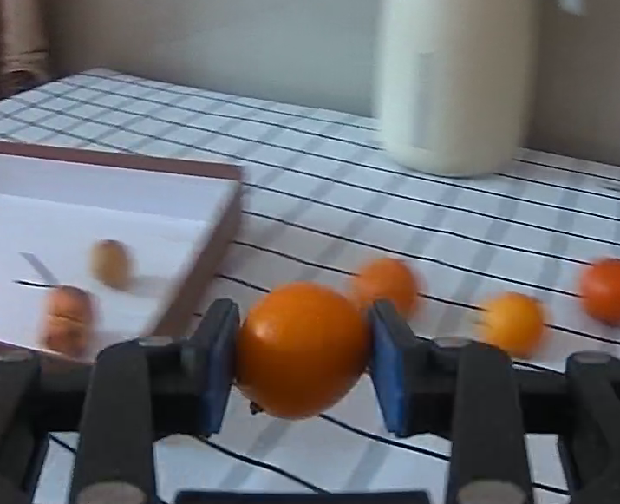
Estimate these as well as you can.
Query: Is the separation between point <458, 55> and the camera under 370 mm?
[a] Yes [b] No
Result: b
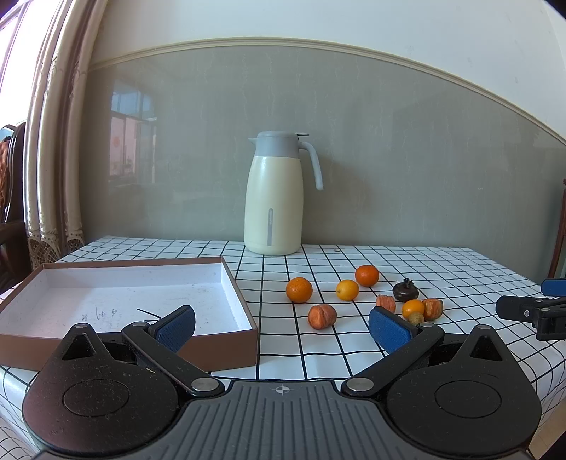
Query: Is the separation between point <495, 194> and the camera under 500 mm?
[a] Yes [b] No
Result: b
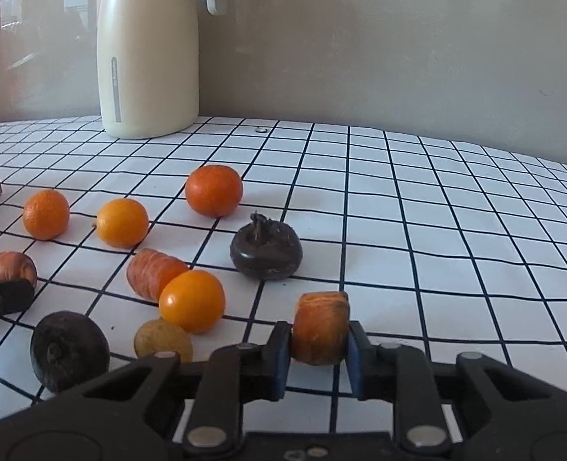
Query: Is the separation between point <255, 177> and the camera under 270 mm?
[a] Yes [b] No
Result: b
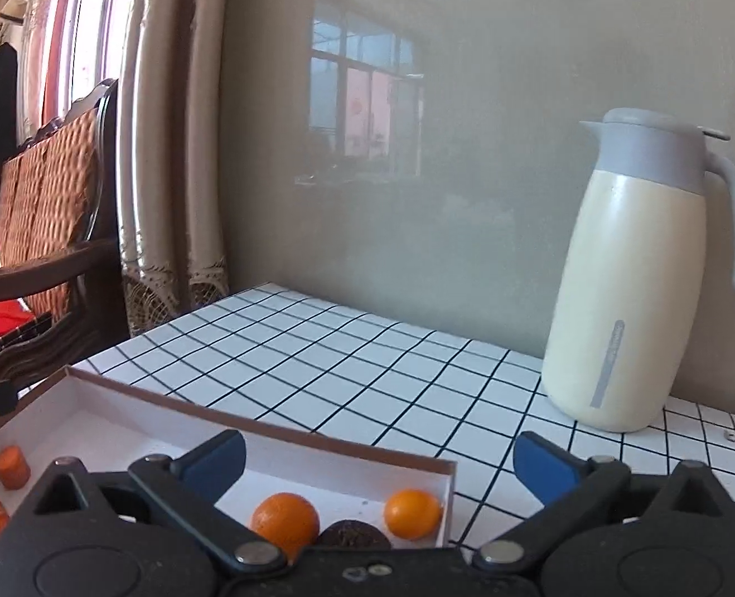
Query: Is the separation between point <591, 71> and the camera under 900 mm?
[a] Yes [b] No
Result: a
